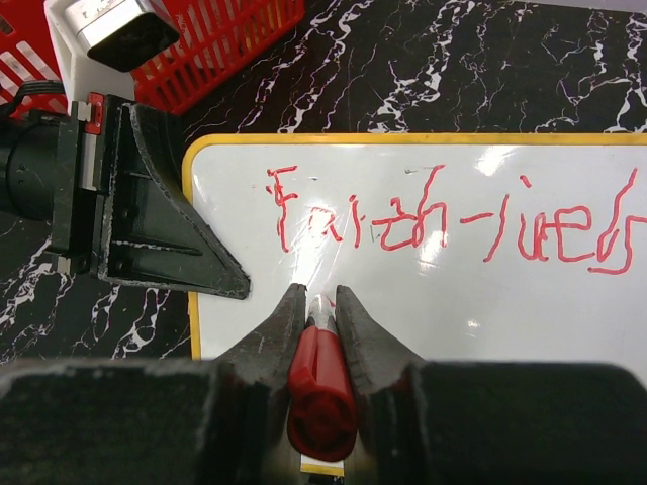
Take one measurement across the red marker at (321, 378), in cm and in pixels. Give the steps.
Actual size ≈ 1.2 cm
Edges: (288, 378), (348, 378)
Size in the image = 348 − 288 = 60 px
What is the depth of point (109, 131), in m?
0.20
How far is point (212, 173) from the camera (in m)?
0.23
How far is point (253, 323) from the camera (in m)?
0.24
